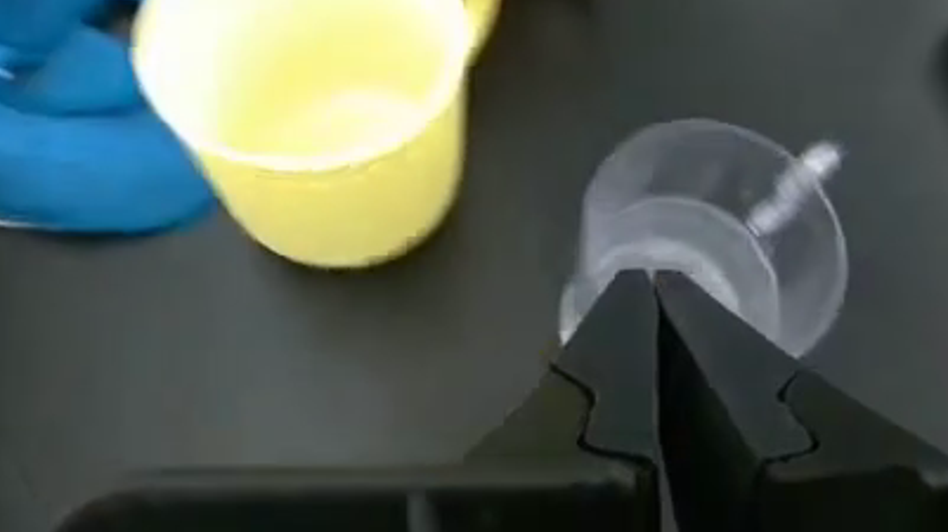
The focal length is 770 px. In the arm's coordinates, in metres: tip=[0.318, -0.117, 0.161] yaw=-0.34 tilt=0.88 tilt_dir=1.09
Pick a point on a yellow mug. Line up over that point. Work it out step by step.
Yellow mug: pixel (310, 20)
Spot straight below the gripper: (534, 478)
Error right in the picture ≈ -0.082 m
Error up in the picture ≈ 0.128 m
Picture right, in the arm's axes = (cos(yaw), sin(yaw)) = (cos(-0.34), sin(-0.34)) = (0.943, -0.333)
Picture up, in the arm's axes = (-sin(yaw), cos(yaw)) = (0.333, 0.943)
Move = error right × picture right + error up × picture up = -0.082 × (0.943, -0.333) + 0.128 × (0.333, 0.943) = (-0.035, 0.148) m
Target = tip + move = (0.318, -0.117) + (-0.035, 0.148) = (0.283, 0.031) m
Length of the move = √((-0.035)² + 0.148²) = 0.152 m
Lined up already (within 0.02 m)? 0.152 ≥ 0.02, so no
